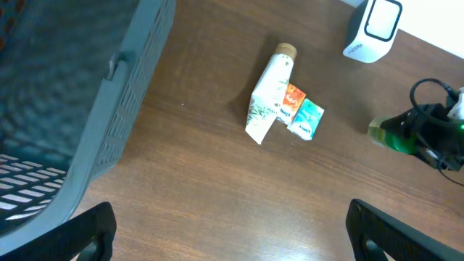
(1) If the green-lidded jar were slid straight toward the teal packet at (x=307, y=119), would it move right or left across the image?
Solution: left
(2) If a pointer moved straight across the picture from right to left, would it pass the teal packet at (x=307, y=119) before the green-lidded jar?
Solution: no
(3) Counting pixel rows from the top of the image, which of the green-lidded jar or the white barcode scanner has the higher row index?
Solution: the green-lidded jar
